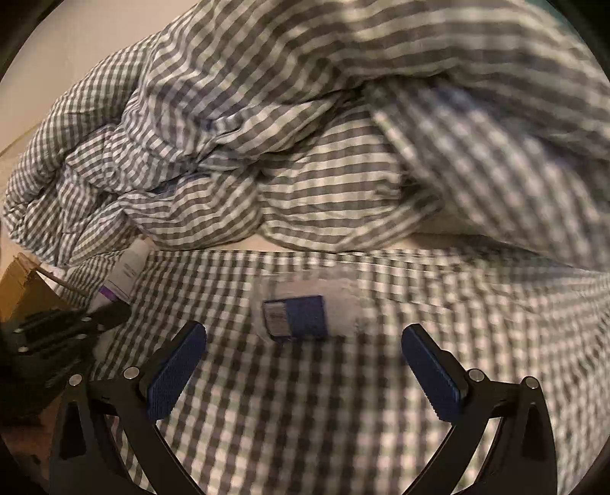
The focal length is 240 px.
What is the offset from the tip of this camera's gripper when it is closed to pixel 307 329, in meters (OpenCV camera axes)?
(0.001, 0.022, 0.051)

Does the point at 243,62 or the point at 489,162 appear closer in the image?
the point at 489,162

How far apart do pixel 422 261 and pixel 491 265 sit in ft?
0.269

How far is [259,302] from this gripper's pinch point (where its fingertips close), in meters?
0.066

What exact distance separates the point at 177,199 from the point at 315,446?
1.103 feet

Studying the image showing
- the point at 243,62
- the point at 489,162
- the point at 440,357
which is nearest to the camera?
the point at 440,357

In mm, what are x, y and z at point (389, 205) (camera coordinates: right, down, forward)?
(88, -52, 230)

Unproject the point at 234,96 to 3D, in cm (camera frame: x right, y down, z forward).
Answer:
(-6.8, -15.5, 18.4)

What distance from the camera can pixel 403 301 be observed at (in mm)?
213

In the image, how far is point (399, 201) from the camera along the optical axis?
0.230 meters

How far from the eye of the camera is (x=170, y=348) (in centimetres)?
8.1

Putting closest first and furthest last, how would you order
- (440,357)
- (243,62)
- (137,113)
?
(440,357)
(243,62)
(137,113)

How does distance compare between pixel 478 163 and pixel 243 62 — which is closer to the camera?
pixel 478 163

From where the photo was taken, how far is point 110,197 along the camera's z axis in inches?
13.87

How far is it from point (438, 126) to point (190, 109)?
0.236 m

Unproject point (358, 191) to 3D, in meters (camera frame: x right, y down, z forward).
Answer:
(0.052, -0.063, 0.222)

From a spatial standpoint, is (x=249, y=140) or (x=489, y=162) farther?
(x=249, y=140)

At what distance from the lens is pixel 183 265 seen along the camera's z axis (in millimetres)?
298

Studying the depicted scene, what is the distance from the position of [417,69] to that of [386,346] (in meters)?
0.224

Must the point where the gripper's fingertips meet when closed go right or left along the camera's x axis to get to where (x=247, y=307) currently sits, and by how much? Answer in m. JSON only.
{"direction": "left", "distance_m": 0.063}

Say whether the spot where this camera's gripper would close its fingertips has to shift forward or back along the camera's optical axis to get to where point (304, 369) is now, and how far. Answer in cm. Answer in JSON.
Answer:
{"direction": "forward", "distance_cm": 5.8}

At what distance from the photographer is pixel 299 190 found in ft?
0.824

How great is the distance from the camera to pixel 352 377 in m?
0.176

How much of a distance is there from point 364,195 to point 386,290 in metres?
0.098

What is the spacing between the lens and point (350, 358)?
7.39 inches

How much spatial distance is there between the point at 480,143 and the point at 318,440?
0.249 m

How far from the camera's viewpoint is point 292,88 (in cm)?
17.9
